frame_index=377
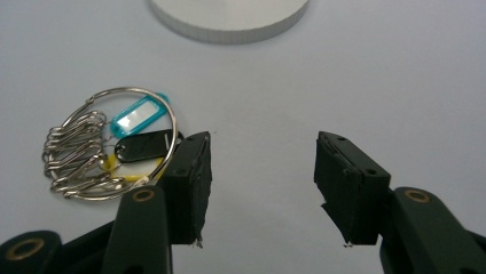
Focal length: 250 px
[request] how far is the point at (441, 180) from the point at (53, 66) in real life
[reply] 32.0 centimeters
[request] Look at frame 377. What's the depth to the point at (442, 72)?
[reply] 22.2 centimeters
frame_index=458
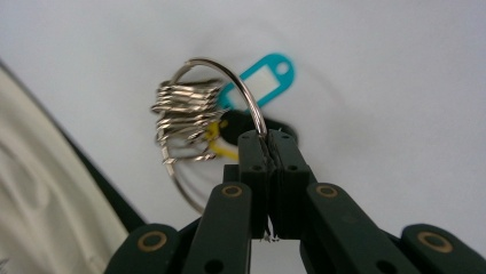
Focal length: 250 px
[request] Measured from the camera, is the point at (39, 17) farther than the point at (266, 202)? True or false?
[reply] true
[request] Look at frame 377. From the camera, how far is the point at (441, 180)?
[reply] 18.0 centimeters
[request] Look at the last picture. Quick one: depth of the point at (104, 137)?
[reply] 18.4 centimeters
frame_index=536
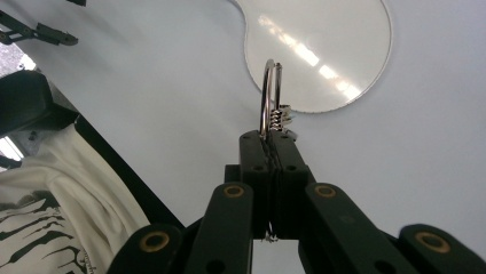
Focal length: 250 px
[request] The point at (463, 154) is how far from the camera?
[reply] 27.6 centimeters
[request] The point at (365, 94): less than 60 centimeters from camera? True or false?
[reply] true
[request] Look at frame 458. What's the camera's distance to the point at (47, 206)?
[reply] 26.3 centimeters
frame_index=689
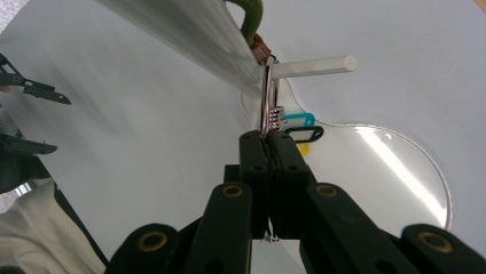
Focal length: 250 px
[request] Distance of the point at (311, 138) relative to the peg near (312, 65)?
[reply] 15.5 centimeters
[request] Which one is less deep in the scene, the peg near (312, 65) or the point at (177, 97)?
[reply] the peg near (312, 65)
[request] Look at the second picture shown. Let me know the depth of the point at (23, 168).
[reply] 27.2 centimeters
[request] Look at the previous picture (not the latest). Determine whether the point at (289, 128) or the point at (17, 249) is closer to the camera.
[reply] the point at (289, 128)
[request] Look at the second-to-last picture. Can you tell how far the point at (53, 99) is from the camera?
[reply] 48.5 centimeters
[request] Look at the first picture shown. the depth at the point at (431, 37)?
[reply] 24.0 centimeters
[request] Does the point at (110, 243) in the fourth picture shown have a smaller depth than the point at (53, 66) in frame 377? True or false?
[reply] false
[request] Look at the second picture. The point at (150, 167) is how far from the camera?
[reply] 17.9 centimeters
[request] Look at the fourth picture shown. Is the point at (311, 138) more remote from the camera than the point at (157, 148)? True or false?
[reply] false
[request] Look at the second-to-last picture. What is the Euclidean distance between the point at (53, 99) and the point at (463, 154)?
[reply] 65.9 centimeters
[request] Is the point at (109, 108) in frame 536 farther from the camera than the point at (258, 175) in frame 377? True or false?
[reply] true
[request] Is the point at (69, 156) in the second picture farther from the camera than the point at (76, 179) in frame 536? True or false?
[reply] false
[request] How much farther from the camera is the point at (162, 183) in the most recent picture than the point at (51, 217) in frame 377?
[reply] 14.8 centimeters
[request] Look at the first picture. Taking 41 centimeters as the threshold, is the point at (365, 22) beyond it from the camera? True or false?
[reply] false
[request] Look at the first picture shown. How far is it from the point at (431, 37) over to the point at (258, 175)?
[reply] 22.2 centimeters
